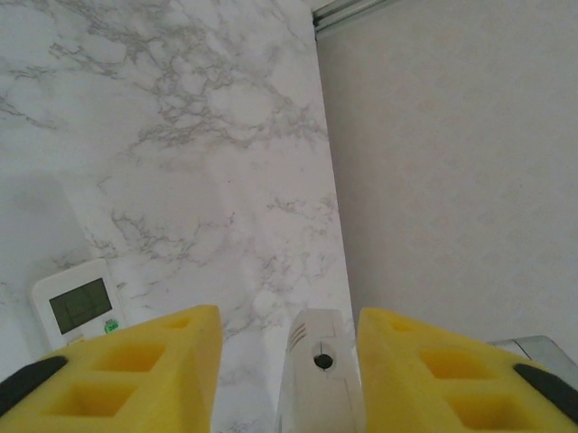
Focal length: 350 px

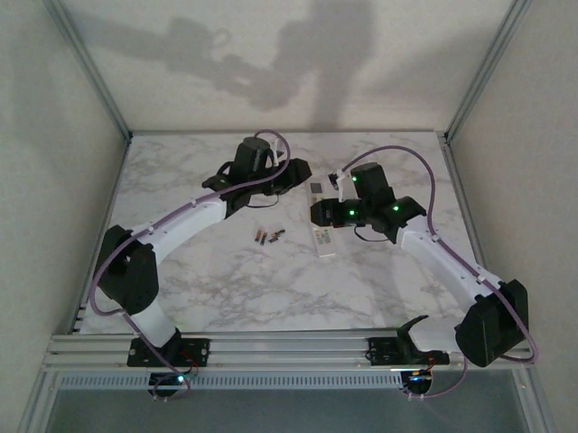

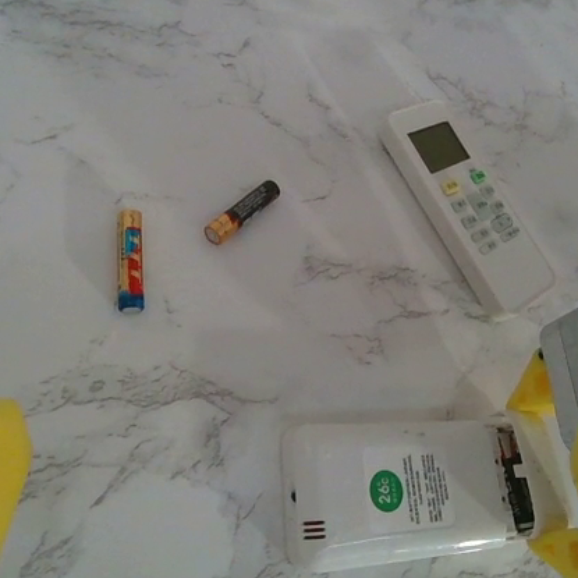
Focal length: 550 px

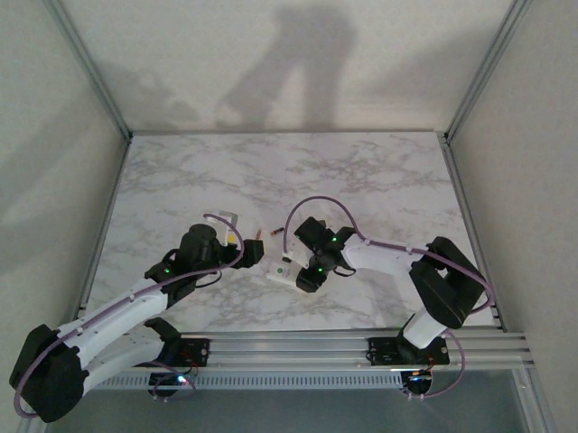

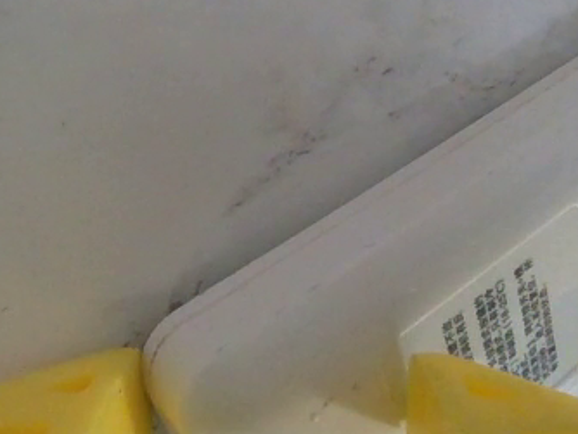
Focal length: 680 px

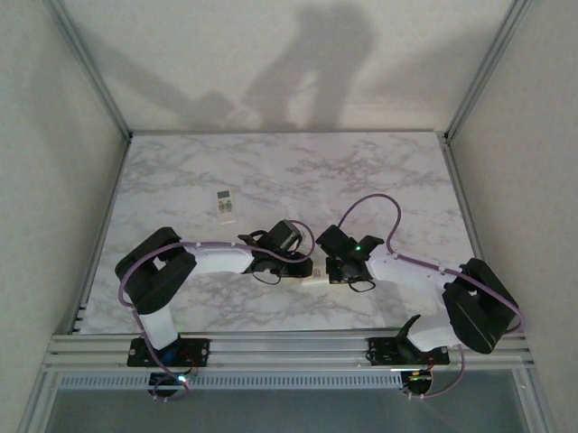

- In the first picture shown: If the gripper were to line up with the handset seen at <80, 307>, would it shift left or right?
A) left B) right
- A
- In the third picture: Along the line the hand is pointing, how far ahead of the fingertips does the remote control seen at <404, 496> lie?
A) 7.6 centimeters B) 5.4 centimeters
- A
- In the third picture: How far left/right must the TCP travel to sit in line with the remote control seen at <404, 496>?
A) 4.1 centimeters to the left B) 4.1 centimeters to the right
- B
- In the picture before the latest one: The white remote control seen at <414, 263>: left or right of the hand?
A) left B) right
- B
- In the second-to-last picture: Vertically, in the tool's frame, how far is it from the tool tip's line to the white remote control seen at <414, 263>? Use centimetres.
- 1.8 centimeters up
